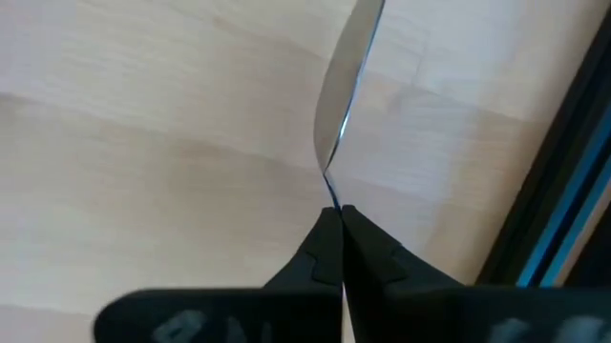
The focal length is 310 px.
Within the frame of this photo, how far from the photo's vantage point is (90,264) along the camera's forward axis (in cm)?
14.7

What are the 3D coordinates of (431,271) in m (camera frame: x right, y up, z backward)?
(0.027, -0.021, -0.064)

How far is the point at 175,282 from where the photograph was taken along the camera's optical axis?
15.5 cm

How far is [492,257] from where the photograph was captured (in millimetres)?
170

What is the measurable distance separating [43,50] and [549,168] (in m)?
0.232

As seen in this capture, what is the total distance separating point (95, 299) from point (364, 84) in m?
0.168

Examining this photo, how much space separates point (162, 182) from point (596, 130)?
0.658 feet

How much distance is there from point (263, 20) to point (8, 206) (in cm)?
13.7

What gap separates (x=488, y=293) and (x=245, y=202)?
0.122 metres

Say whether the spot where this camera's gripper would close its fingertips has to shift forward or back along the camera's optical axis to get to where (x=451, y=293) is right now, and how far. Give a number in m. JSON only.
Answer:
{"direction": "back", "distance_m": 0.072}

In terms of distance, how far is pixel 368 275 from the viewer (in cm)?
6.5

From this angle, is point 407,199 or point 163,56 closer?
point 163,56

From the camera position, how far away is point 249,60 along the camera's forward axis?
0.128 metres

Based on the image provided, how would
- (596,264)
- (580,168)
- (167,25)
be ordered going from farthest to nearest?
(596,264) → (580,168) → (167,25)

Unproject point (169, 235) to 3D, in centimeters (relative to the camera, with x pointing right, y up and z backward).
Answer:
(-6.5, -3.1, -14.7)

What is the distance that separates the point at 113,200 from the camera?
13.9cm

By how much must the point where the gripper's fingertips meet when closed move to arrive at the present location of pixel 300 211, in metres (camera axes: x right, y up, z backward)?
(-0.013, -0.001, -0.042)

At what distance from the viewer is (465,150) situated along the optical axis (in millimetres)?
152

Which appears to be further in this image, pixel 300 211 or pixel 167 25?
pixel 300 211

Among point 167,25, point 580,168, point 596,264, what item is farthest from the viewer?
point 596,264

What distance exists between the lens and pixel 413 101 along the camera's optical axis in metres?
0.141

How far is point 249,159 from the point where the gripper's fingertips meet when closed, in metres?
0.053

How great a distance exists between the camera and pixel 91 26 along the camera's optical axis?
4.61 inches

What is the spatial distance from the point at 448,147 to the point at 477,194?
33 millimetres

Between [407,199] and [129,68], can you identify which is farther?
[407,199]

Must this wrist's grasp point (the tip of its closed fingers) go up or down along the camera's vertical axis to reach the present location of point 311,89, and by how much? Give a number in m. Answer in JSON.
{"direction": "up", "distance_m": 0.054}

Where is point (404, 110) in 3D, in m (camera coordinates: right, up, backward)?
(0.046, 0.028, -0.142)
